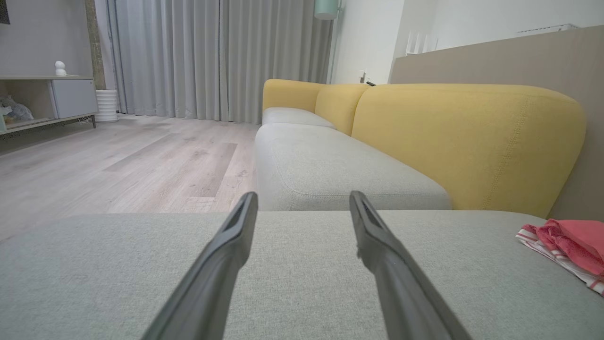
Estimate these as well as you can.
Along the viewing direction, how far away is pixel (406,66)? Measure in m. Answer in JSON.

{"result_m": 1.56}

what depth is pixel (136,152) at
Measure in m. Answer in JSON.

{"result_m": 1.72}

Where along the depth axis is pixel (310,90), counting from the camera? Measure in m. Answer in JSON.

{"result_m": 2.68}

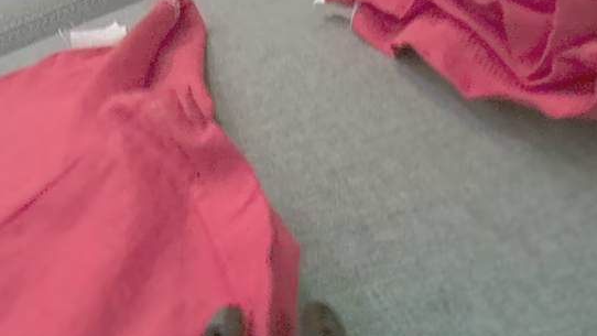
Along the viewing direction, how far away is pixel (519,88)? Measure in m. Answer in JSON.

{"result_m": 0.16}

what depth is pixel (264,217) at
Measure in m. Answer in JSON.

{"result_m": 0.13}

Where along the depth axis is pixel (130,230), counting from the camera? Measure in m. Answer in JSON.

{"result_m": 0.13}

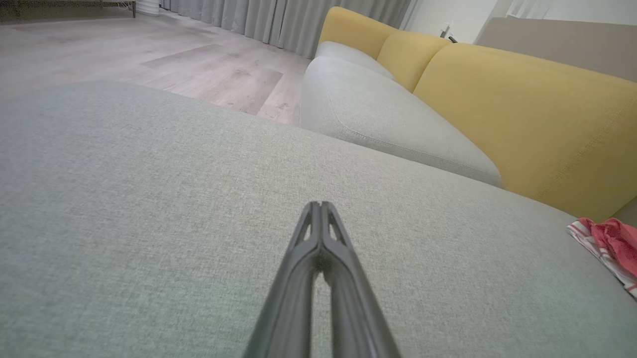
Along the viewing direction, how far away is pixel (143,337)? Measure in m. Answer in JSON.

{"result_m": 0.11}

what depth is pixel (421,236) at
Measure in m. Answer in JSON.

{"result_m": 0.24}

Where along the depth axis is pixel (250,239), counting from the camera? Measure in m. Answer in JSON.

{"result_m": 0.17}

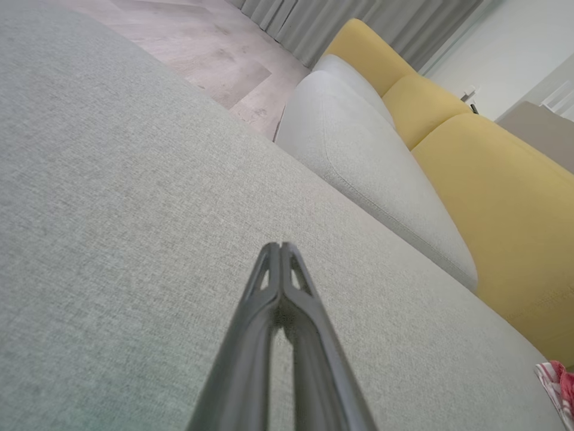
Along the viewing direction, how far away is pixel (223,275)? Measure in m. Answer in JSON.

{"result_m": 0.17}

what depth is pixel (107,41) at
Measure in m. Answer in JSON.

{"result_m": 0.30}

Where along the depth axis is pixel (28,183), counting from the camera? Measure in m. Answer in JSON.

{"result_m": 0.14}

